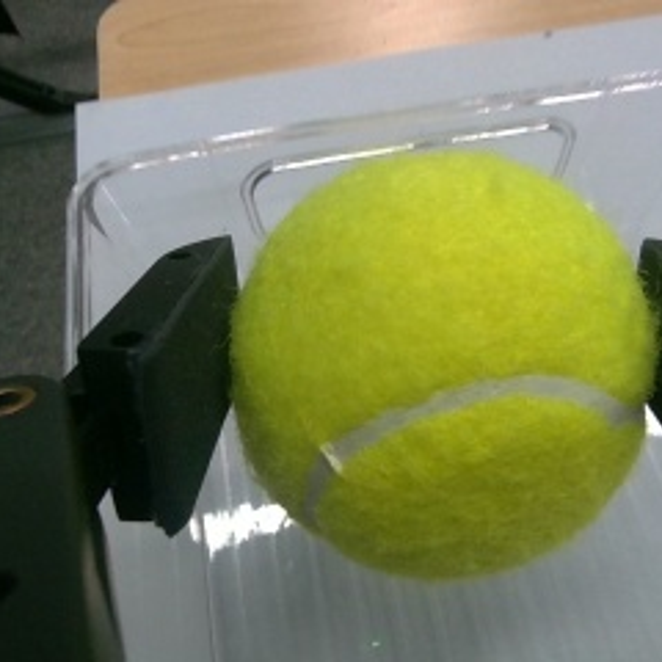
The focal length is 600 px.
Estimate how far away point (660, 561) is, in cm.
16.4
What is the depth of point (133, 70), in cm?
28.4
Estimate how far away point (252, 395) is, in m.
0.093
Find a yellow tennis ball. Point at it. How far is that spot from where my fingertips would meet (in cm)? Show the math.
Where the fingertips would meet: pixel (423, 305), depth ~ 10.8 cm
Yellow tennis ball: pixel (445, 362), depth ~ 7.8 cm
Forward = object depth - fingertip depth = 7.8 - 10.8 = -3.0 cm
Right of the fingertips ~ 0.2 cm
Down from the fingertips ~ 0.9 cm
Total distance = sqrt(forward**2 + right**2 + down**2) = sqrt((-3.0)**2 + 0.2**2 + 0.9**2) = 3.1 cm
